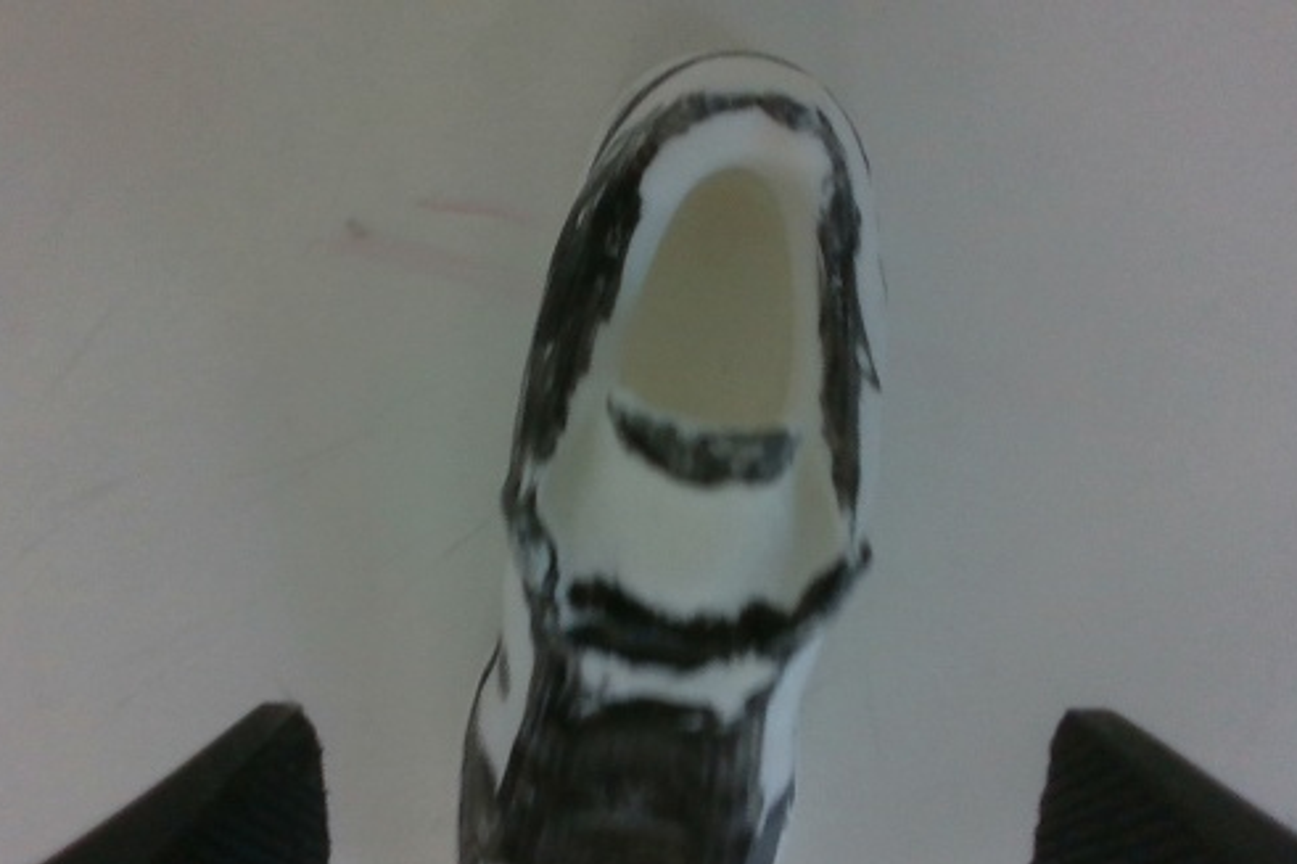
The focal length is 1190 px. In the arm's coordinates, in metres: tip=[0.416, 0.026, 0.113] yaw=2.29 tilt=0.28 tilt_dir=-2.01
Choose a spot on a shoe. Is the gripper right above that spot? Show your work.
Shoe: pixel (677, 704)
Spot straight below the gripper: (704, 664)
Gap right in the image ≈ -0.003 m
Gap up in the image ≈ -0.007 m
Image right, in the arm's axes = (cos(yaw), sin(yaw)) = (cos(2.29), sin(2.29)) = (-0.659, 0.752)
Image up, in the arm's axes = (-sin(yaw), cos(yaw)) = (-0.752, -0.659)
Move = gap right × image right + gap up × image up = -0.003 × (-0.659, 0.752) + (-0.007) × (-0.752, -0.659) = (0.007, 0.002) m
New position = tip + move = (0.416, 0.026) + (0.007, 0.002) = (0.423, 0.028) m
Length of the move = √(0.007² + 0.002²) = 0.007 m
Lined up (within 0.02 m)? 0.007 < 0.02, so yes
